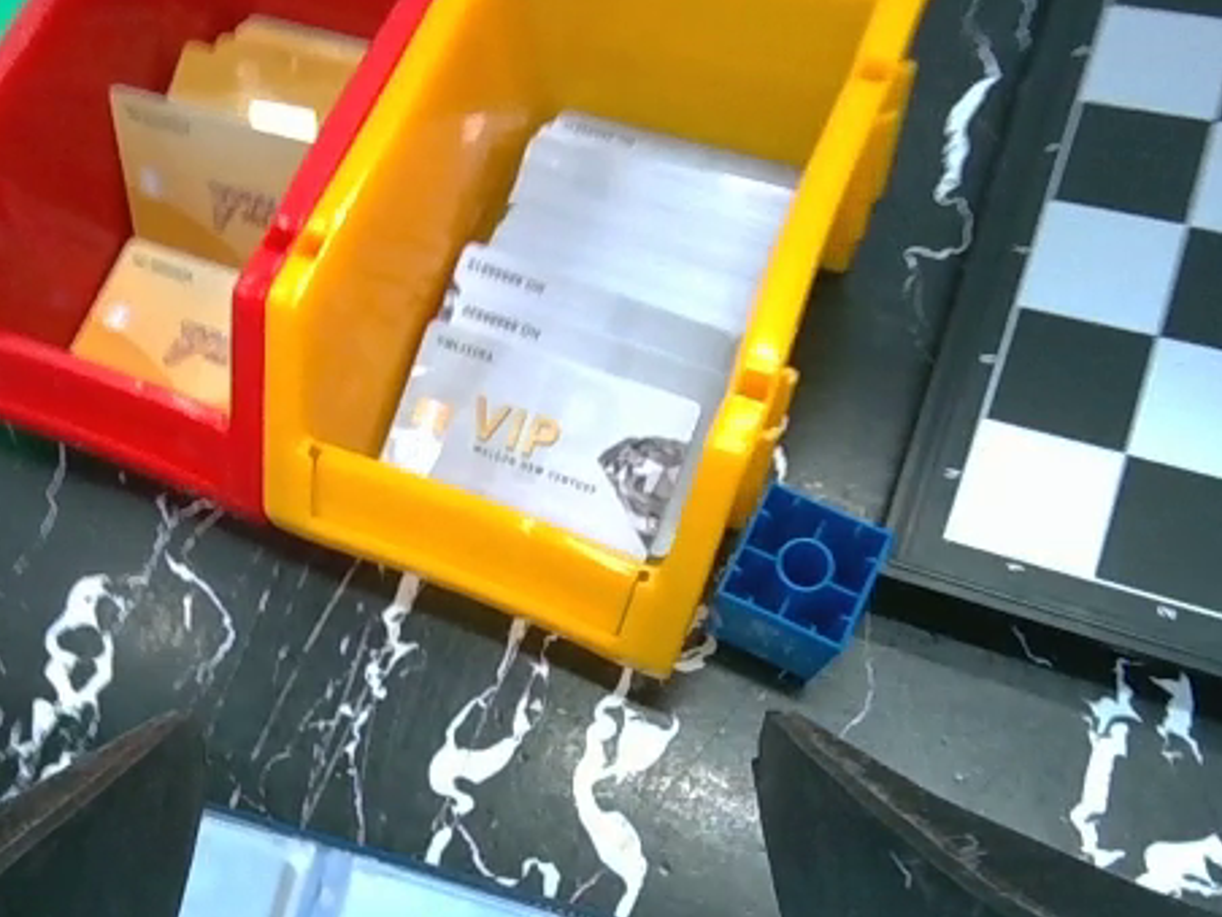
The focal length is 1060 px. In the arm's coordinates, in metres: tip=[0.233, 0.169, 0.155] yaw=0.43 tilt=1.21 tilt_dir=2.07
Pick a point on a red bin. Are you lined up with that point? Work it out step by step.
Red bin: at (14, 193)
Spot straight below the gripper: (579, 853)
Error right in the picture ≈ -0.158 m
Error up in the picture ≈ 0.190 m
Picture right, in the arm's axes = (cos(yaw), sin(yaw)) = (cos(0.43), sin(0.43)) = (0.909, 0.417)
Picture up, in the arm's axes = (-sin(yaw), cos(yaw)) = (-0.417, 0.909)
Move = error right × picture right + error up × picture up = -0.158 × (0.909, 0.417) + 0.190 × (-0.417, 0.909) = (-0.223, 0.107) m
Target = tip + move = (0.233, 0.169) + (-0.223, 0.107) = (0.010, 0.276) m
Distance to move = √((-0.223)² + 0.107²) = 0.247 m
Lined up (within 0.02 m)? 0.247 ≥ 0.02, so no
